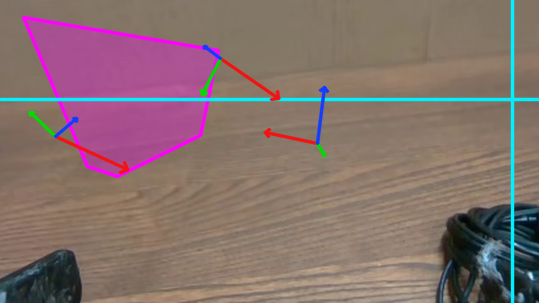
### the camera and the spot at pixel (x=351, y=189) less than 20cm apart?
No.

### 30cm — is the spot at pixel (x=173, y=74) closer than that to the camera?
No.

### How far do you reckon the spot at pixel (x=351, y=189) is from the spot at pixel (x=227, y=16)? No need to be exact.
Roughly 33cm.

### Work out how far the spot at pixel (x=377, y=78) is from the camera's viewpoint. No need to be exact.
Roughly 59cm.

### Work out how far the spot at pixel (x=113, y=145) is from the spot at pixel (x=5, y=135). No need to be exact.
Roughly 16cm.

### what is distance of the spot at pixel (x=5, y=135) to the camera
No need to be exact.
Roughly 52cm.

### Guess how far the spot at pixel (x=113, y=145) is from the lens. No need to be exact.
Roughly 48cm.

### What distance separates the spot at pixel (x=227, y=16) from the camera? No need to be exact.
Roughly 57cm.

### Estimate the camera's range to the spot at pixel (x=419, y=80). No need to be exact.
Roughly 57cm.

